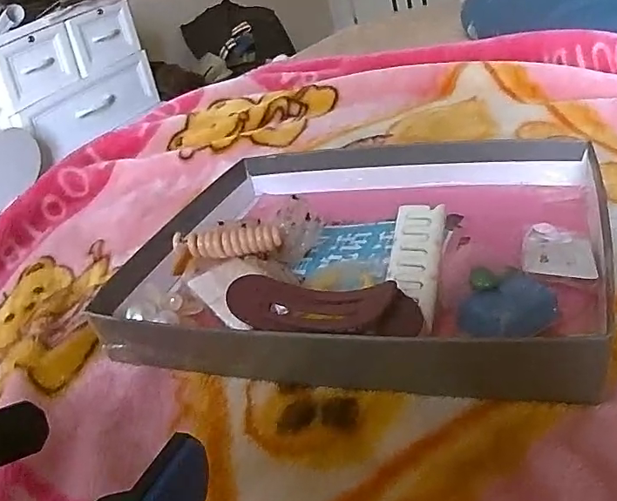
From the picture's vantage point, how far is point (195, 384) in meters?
0.296

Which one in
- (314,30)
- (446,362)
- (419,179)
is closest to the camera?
(446,362)

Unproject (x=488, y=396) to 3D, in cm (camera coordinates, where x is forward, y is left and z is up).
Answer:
(22.6, -8.0, -6.6)

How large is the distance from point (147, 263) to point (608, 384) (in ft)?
1.030

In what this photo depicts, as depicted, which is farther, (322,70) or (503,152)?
(322,70)

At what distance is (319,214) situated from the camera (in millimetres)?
434

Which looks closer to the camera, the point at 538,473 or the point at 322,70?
the point at 538,473

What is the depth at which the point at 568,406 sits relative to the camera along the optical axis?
0.209 meters

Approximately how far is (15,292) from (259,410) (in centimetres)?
35.0

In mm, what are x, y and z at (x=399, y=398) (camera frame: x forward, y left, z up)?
(242, -42, -69)

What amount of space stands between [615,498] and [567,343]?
0.066 m

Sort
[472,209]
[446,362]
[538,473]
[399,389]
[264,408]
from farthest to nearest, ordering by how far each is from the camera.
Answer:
[472,209] → [264,408] → [399,389] → [446,362] → [538,473]

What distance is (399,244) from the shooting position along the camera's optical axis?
28.5 centimetres

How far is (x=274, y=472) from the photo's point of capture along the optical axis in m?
0.227

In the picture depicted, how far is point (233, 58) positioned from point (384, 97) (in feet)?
5.526

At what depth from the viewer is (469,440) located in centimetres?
21.0

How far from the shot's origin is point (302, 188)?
1.575 ft

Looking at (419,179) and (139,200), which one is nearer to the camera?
(419,179)

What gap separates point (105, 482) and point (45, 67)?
1.442 m

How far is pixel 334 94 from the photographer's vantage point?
0.702m

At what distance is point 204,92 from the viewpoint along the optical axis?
0.771m

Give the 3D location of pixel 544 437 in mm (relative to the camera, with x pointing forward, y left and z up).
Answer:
(198, -97, -79)

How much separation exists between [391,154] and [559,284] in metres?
0.215
